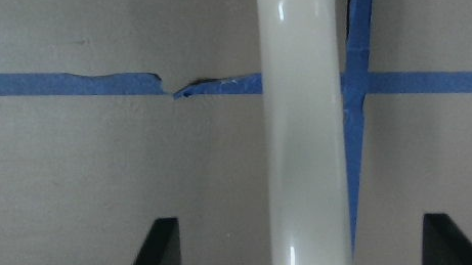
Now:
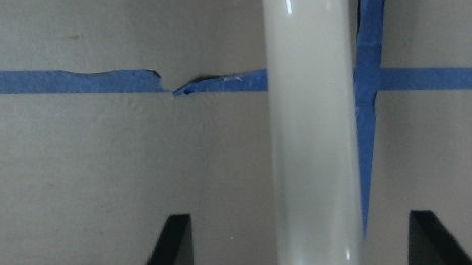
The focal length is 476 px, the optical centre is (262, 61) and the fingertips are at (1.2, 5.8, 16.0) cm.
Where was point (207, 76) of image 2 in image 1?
[205, 79]
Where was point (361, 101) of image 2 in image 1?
[351, 104]
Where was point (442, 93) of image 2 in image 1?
[426, 96]
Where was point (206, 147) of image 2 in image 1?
[204, 147]
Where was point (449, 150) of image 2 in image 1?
[434, 151]
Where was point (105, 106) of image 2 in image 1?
[109, 108]
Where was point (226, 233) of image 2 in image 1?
[223, 231]
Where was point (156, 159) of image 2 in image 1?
[156, 158]
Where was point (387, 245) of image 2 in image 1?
[376, 241]
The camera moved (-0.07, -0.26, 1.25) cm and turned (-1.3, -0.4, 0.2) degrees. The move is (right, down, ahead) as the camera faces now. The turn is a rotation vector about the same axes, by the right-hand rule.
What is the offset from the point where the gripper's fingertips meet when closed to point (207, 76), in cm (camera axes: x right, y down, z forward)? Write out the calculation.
Match in image 1: (205, 79)
Lens distortion: small
Corrected for the turn = (205, 79) rotated by (1.3, 0.4, -0.2) degrees = (208, 68)
Parallax in y = 68 - 76 = -8 px, too small to triangulate
Depth ~ 19.2 cm
Right of the camera = (x - centre x) * depth / focal length = (207 - 262) * 19.2 / 476 = -2.2 cm
Down from the camera = (y - centre y) * depth / focal length = (76 - 61) * 19.2 / 476 = 0.6 cm
From the fingertips = (right, down, depth) - fingertips = (-2.2, 0.6, 19.2) - (1.2, 5.8, 16.0) = (-3.4, -5.2, 3.2) cm
Between the fingers? no
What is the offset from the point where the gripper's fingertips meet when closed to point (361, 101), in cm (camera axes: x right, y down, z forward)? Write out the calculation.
Match in image 1: (351, 104)
Lens distortion: small
Corrected for the turn = (351, 104) rotated by (1.3, 0.4, -0.2) degrees = (354, 93)
Parallax in y = 93 - 101 = -8 px, too small to triangulate
Depth ~ 19.7 cm
Right of the camera = (x - centre x) * depth / focal length = (361 - 262) * 19.7 / 476 = 4.1 cm
Down from the camera = (y - centre y) * depth / focal length = (101 - 61) * 19.7 / 476 = 1.7 cm
From the fingertips = (right, down, depth) - fingertips = (4.1, 1.7, 19.7) - (1.2, 5.8, 16.0) = (2.9, -4.1, 3.7) cm
Between the fingers? no
